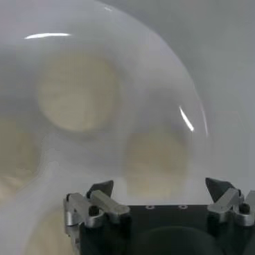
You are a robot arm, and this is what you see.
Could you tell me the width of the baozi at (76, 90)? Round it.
8 cm
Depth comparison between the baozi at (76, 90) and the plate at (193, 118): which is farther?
the plate
